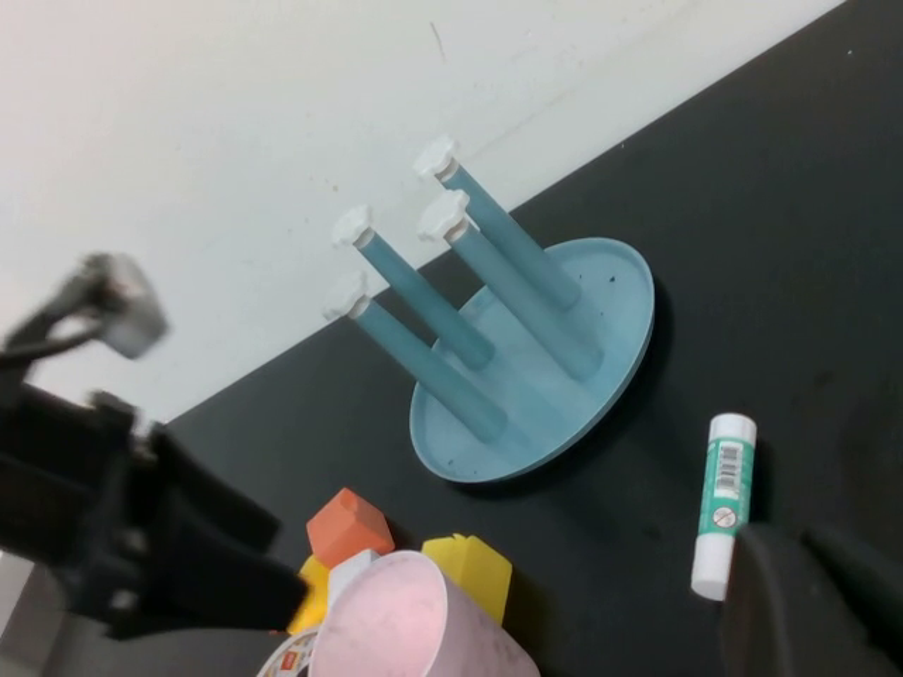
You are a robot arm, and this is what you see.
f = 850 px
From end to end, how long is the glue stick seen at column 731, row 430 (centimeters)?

8.0 centimeters, roughly.

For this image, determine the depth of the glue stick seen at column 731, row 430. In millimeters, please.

Around 359 millimeters.

